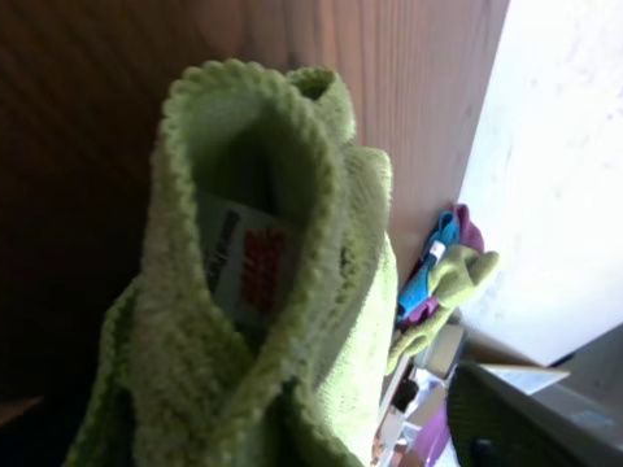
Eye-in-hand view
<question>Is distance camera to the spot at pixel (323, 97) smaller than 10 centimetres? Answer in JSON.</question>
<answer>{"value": true}</answer>
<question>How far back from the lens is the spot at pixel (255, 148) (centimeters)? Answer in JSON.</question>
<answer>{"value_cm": 7.1}</answer>
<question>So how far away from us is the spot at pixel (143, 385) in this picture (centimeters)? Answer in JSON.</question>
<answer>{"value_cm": 5.8}</answer>
